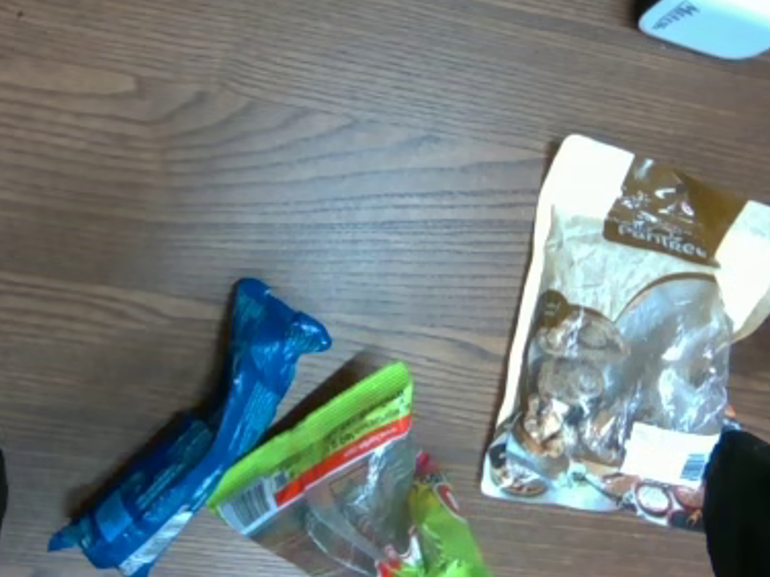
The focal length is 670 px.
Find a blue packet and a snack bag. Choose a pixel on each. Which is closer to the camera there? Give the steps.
Blue packet: pixel (130, 524), depth ≈ 34.1 cm
Snack bag: pixel (666, 262), depth ≈ 44.2 cm
Comparison: 34.1 < 44.2
Answer: blue packet
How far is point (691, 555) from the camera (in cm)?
44.1
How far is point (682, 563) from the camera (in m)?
0.440
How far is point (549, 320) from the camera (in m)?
0.427
